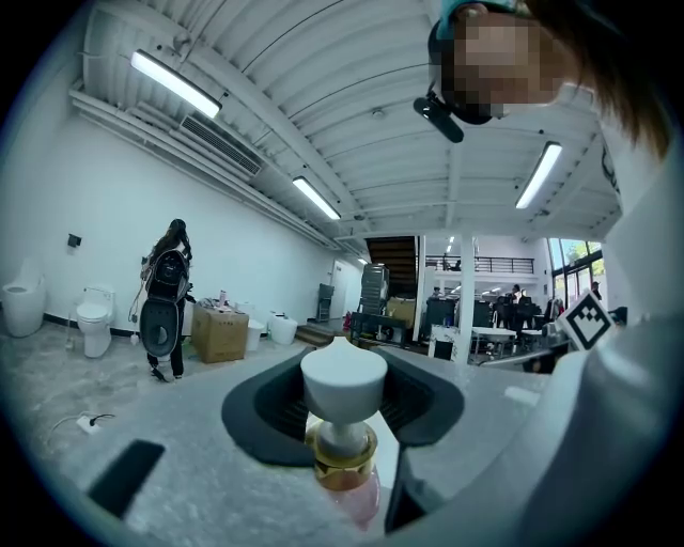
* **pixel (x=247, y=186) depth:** 219 centimeters
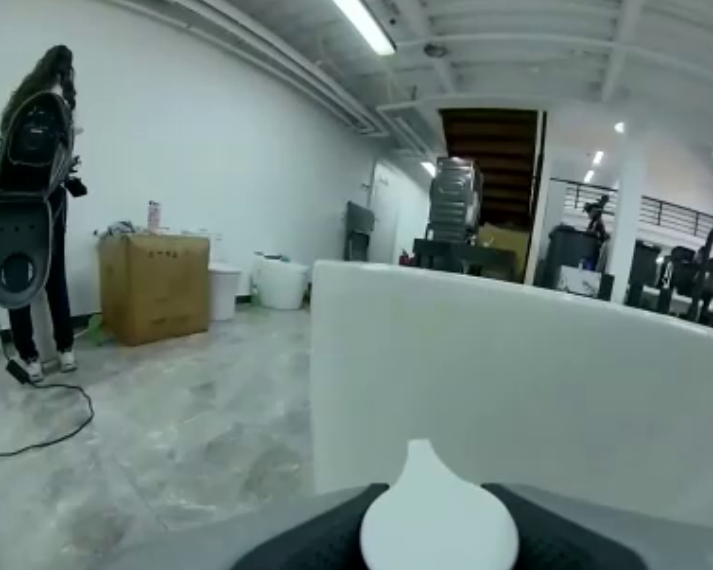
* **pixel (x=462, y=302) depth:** 23 centimeters
